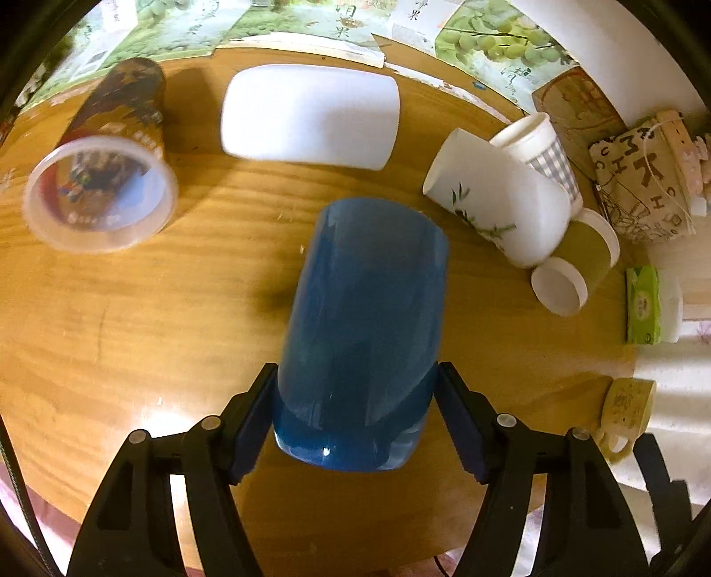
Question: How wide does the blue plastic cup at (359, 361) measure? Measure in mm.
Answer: 56mm.

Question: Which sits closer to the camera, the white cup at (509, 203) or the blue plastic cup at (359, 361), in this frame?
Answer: The blue plastic cup.

